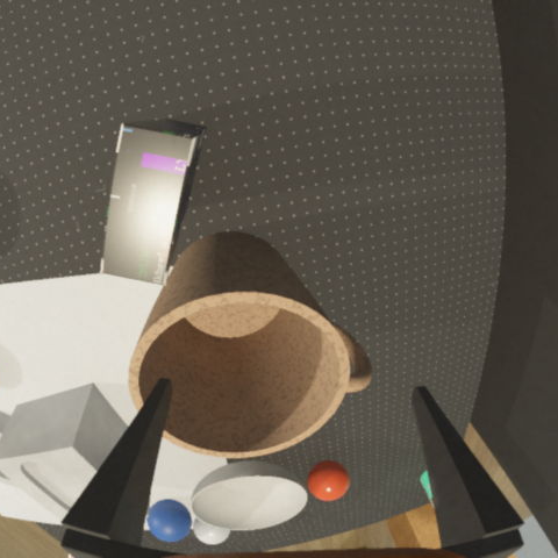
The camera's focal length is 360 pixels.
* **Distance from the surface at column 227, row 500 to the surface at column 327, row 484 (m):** 0.112m
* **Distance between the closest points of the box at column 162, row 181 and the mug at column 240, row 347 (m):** 0.012m
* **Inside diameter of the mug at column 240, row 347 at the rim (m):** 0.089m
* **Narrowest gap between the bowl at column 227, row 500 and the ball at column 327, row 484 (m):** 0.007m
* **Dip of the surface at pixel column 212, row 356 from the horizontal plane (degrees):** 84°
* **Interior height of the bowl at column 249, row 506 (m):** 0.036m
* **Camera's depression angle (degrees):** 62°
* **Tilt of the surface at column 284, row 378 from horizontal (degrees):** 85°
